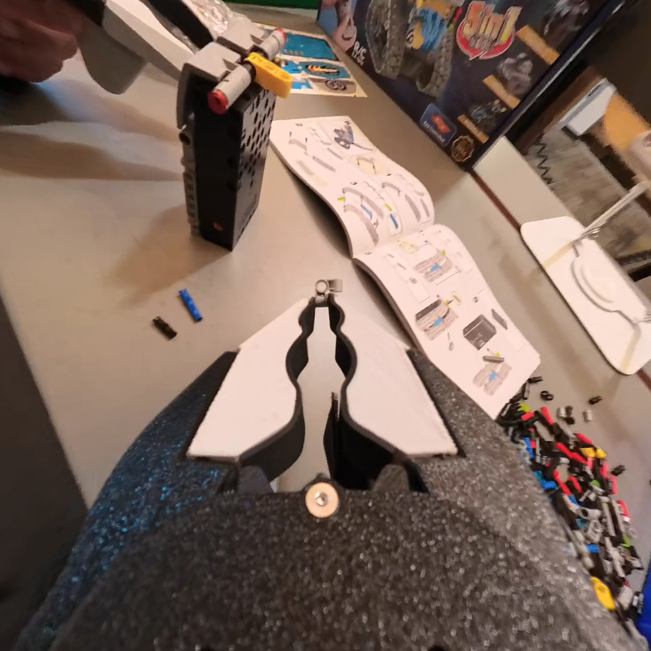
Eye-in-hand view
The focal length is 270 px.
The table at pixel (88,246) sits 18.1cm from the camera.
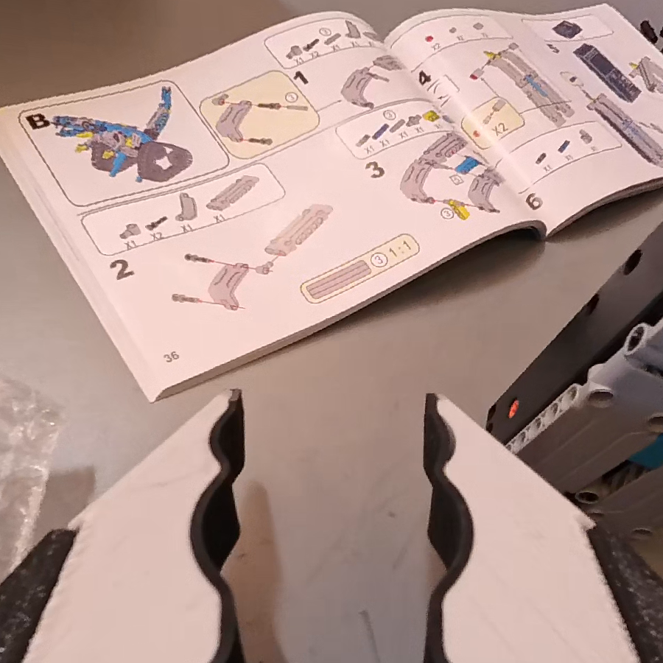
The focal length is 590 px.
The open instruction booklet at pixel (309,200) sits 23.3cm from the camera.
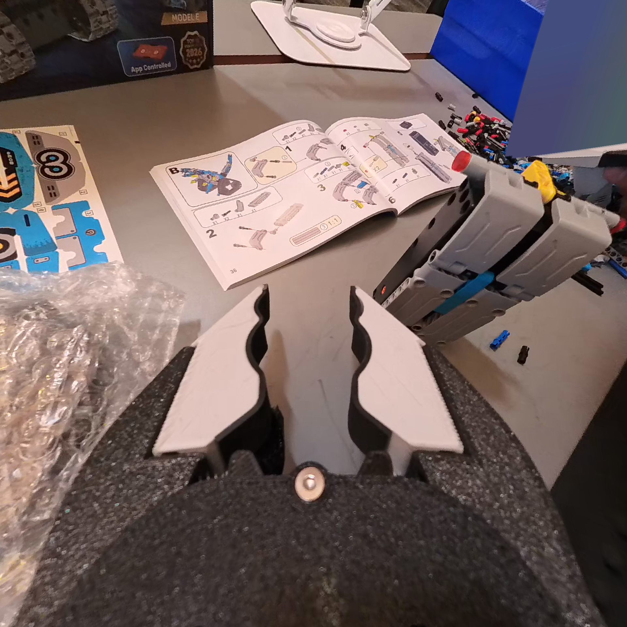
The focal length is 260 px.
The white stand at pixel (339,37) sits 38.9cm from the camera.
